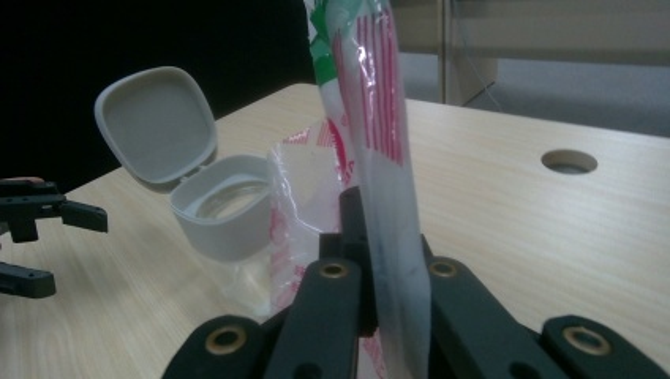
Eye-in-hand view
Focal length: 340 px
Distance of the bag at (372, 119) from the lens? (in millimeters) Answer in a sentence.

I'd estimate 68 millimeters.

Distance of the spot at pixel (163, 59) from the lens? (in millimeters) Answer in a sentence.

I'd estimate 811 millimeters.

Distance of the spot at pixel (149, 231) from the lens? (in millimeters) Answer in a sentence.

I'd estimate 396 millimeters.

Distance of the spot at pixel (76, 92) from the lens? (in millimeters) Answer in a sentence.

I'd estimate 717 millimeters.

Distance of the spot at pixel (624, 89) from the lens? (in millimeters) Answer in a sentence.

I'd estimate 1824 millimeters.

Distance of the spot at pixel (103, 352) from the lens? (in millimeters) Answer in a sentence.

I'd estimate 272 millimeters.

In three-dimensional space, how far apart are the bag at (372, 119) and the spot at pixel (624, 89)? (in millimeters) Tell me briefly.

Close to 2399 millimeters.

